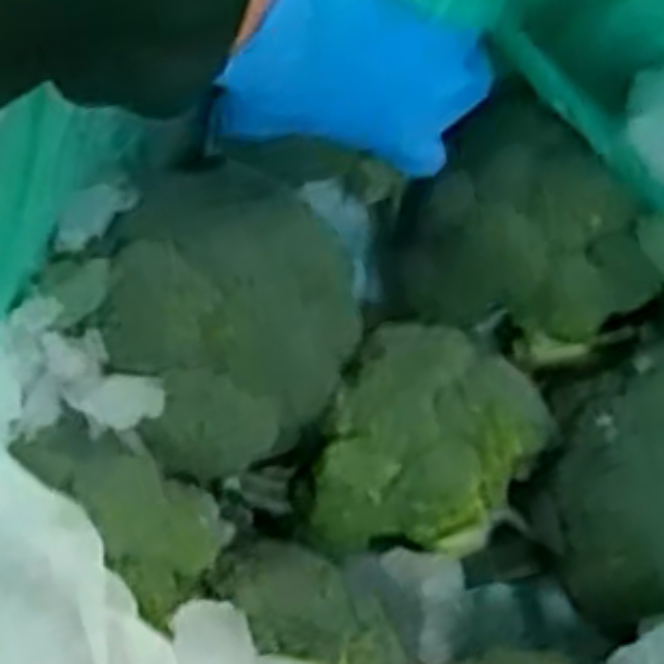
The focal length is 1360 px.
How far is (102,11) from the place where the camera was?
1.273 feet

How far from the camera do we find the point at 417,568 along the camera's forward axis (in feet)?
1.994

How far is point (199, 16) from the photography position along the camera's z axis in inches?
16.24

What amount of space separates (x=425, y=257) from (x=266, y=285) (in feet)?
0.302

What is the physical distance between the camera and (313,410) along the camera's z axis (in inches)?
23.69

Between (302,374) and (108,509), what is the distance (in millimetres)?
103

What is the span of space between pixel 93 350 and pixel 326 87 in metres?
0.143

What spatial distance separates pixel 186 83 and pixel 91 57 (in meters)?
0.039

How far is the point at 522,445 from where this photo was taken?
0.588 m

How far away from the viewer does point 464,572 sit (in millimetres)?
630

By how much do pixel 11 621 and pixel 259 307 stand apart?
15.7cm

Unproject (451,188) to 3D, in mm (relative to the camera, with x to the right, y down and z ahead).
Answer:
(54, -65, 613)

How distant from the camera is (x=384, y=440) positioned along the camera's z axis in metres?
0.576

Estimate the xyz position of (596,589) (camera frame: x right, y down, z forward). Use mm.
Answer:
(113, 110, 580)

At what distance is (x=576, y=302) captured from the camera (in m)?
0.590

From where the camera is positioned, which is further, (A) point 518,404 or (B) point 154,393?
(A) point 518,404

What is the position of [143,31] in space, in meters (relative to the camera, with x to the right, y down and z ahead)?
(-0.056, -0.090, 0.406)

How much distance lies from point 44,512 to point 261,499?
0.152 meters

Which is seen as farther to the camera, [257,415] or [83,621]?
[257,415]

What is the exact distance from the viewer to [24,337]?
55.7cm
